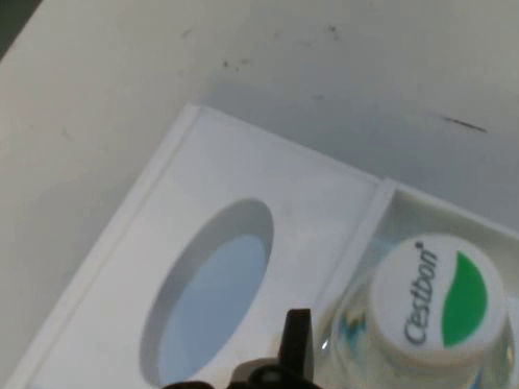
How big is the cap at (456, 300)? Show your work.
Physical size ≈ 3.2 cm
Endpoints: (369, 300), (505, 300)
Size in pixels = 505 - 369 = 136 px
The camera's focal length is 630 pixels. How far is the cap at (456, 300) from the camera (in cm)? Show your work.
Distance = focal length × physical size / size in pixels = 630 × 3.2 / 136 = 14.8 cm
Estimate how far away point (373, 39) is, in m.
0.403
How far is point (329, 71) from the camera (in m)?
0.397
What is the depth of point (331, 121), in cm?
38.3
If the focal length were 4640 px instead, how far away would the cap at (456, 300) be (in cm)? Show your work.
Distance = focal length × physical size / size in pixels = 4640 × 3.2 / 136 = 109.2 cm
